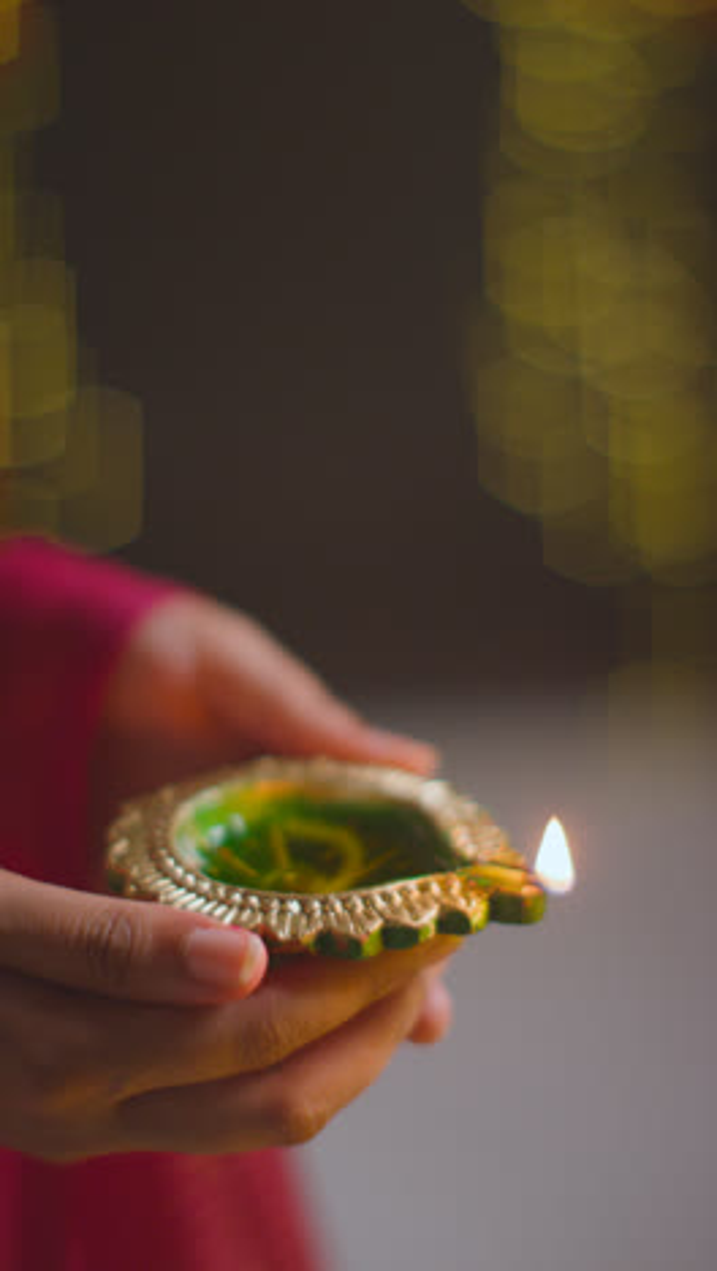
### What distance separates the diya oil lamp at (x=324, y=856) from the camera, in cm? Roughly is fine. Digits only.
22

